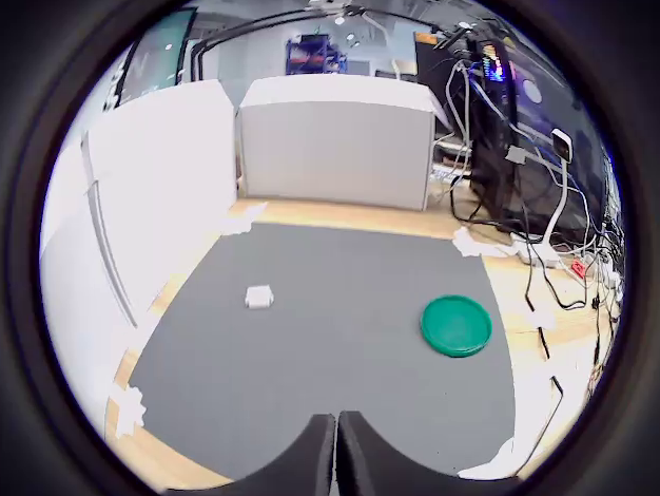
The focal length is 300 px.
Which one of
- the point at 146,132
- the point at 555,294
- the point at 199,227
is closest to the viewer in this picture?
the point at 146,132

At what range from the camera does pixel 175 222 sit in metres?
0.35

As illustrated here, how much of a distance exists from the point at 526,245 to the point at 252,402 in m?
0.47

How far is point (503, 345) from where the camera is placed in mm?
250

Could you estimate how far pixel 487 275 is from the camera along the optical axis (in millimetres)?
353

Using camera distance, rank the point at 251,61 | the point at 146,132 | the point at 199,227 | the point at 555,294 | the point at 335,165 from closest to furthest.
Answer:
the point at 146,132
the point at 555,294
the point at 199,227
the point at 335,165
the point at 251,61

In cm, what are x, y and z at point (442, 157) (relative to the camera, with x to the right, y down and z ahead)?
(34.6, -28.3, 82.6)

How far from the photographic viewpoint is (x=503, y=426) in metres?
0.16

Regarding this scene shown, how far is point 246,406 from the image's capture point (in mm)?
206

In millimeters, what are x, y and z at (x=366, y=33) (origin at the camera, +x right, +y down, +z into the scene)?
(643, -3967, 3723)

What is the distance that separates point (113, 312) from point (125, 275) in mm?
51

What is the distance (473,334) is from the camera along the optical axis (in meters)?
0.27

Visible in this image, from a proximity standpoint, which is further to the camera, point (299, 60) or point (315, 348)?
point (299, 60)

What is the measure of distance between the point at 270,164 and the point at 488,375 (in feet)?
1.59

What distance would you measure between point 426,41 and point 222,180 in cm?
62.3

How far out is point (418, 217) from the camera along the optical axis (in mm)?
489

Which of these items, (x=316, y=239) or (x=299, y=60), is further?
(x=299, y=60)

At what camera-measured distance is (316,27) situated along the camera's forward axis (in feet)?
11.85

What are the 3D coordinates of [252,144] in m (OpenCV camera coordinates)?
(-0.142, -0.192, 0.502)

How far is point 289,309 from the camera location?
30.9 cm

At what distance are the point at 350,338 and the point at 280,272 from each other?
0.13 metres

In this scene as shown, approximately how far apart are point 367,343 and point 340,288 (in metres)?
0.09

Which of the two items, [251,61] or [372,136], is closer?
[372,136]
